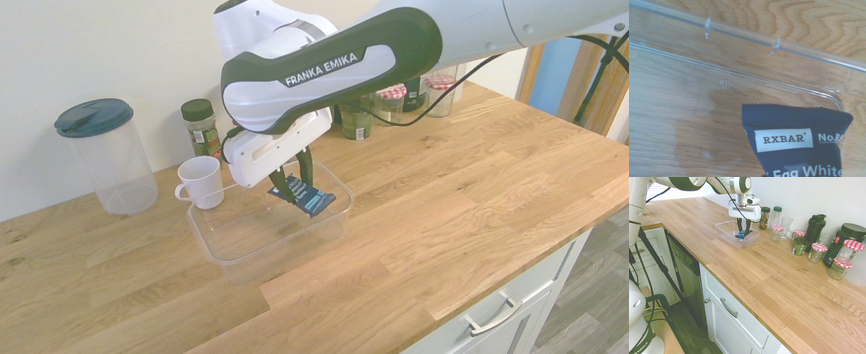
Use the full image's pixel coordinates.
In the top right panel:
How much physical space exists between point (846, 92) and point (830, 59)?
1.35 inches

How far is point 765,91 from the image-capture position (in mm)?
197

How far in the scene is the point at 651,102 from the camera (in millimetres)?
183

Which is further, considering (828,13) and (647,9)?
(828,13)

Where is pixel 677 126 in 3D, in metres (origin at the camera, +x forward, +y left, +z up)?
(0.186, 0.058, -0.031)

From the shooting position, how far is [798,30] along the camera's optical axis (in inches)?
7.90

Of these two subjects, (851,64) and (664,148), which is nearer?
(664,148)

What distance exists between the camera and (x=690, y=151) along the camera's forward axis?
0.188 meters

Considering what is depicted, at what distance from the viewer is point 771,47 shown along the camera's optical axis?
0.197m

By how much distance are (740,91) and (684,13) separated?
7.9cm

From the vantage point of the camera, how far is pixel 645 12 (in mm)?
180

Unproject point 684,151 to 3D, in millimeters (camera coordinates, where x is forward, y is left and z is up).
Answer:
(187, 52, -52)

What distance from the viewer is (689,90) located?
18.7cm

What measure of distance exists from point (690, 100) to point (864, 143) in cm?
16.6

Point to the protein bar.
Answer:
(798, 141)

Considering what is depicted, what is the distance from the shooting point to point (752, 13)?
0.635 feet

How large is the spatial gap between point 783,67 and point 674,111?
0.101m
